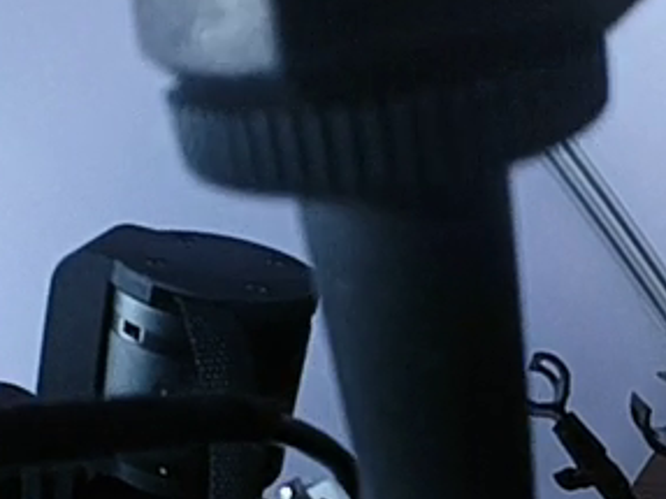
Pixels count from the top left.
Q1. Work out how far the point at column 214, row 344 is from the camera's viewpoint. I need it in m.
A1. 0.185m.

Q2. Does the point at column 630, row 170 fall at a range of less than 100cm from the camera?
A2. Yes.

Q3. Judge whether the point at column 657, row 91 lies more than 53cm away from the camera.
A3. Yes.

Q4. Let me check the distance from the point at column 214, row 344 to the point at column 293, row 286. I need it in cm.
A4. 2.9cm.

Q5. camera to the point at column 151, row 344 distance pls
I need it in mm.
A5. 186mm.

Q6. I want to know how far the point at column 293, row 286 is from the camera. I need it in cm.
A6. 20.4cm.

